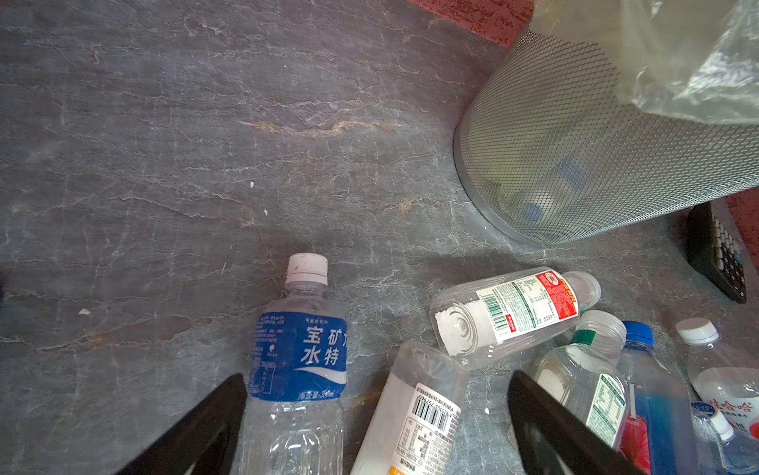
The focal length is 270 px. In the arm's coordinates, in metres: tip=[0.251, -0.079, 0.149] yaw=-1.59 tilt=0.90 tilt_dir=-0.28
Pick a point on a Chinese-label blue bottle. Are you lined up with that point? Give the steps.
Chinese-label blue bottle: at (291, 439)
Going straight down, the gripper lands at: (332, 374)
Gap right in the image ~ -0.020 m
Gap up in the image ~ -0.037 m
Image right, in the arm's axes = (cos(yaw), sin(yaw)) = (cos(-1.59), sin(-1.59)) = (-0.019, -1.000)
Image up, in the arm's axes = (-sin(yaw), cos(yaw)) = (1.000, -0.019)
Move = gap right * image right + gap up * image up = -0.020 * (-0.019, -1.000) + (-0.037) * (1.000, -0.019) = (-0.037, 0.021) m
New position = tip + move = (0.251, -0.079) + (-0.037, 0.021) = (0.214, -0.058) m
Length of the move = sqrt((-0.037)**2 + 0.021**2) = 0.043 m
Lined up (within 0.02 m)? 0.043 >= 0.02, so no
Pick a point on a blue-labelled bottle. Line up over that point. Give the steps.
Blue-labelled bottle: at (657, 436)
Going straight down, the gripper lands at: (332, 374)
Gap right in the image ~ 0.294 m
Gap up in the image ~ -0.054 m
Image right, in the arm's axes = (cos(yaw), sin(yaw)) = (cos(-1.59), sin(-1.59)) = (-0.019, -1.000)
Image up, in the arm's axes = (-sin(yaw), cos(yaw)) = (1.000, -0.019)
Move = gap right * image right + gap up * image up = 0.294 * (-0.019, -1.000) + (-0.054) * (1.000, -0.019) = (-0.060, -0.293) m
New position = tip + move = (0.251, -0.079) + (-0.060, -0.293) = (0.191, -0.372) m
Length of the move = sqrt((-0.060)**2 + (-0.293)**2) = 0.299 m
Lined up before the move (within 0.02 m)? 0.299 >= 0.02, so no
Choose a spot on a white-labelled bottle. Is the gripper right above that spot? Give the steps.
White-labelled bottle: at (502, 314)
Going straight down, the gripper lands at: (332, 374)
Gap right in the image ~ 0.127 m
Gap up in the image ~ 0.037 m
Image right, in the arm's axes = (cos(yaw), sin(yaw)) = (cos(-1.59), sin(-1.59)) = (-0.019, -1.000)
Image up, in the arm's axes = (-sin(yaw), cos(yaw)) = (1.000, -0.019)
Move = gap right * image right + gap up * image up = 0.127 * (-0.019, -1.000) + 0.037 * (1.000, -0.019) = (0.035, -0.128) m
New position = tip + move = (0.251, -0.079) + (0.035, -0.128) = (0.286, -0.207) m
Length of the move = sqrt(0.035**2 + (-0.128)**2) = 0.133 m
Lined up (within 0.02 m)? 0.133 >= 0.02, so no
